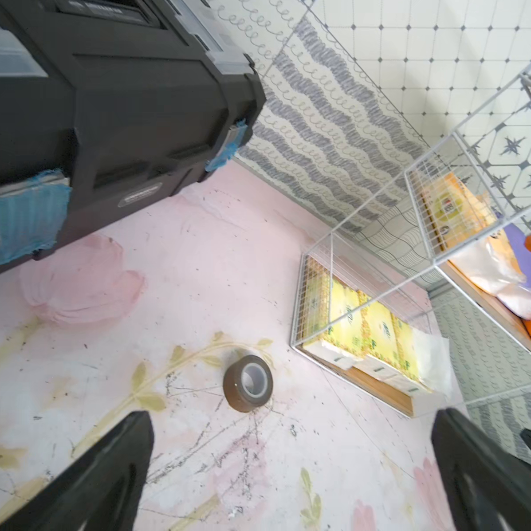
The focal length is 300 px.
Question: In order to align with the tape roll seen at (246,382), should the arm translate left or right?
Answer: Confirmed: left.

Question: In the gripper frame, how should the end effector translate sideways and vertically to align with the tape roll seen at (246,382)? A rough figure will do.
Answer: Shift 5 cm left and 19 cm down.

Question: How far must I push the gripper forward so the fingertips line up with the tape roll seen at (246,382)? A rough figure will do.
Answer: About 19 cm, forward only.

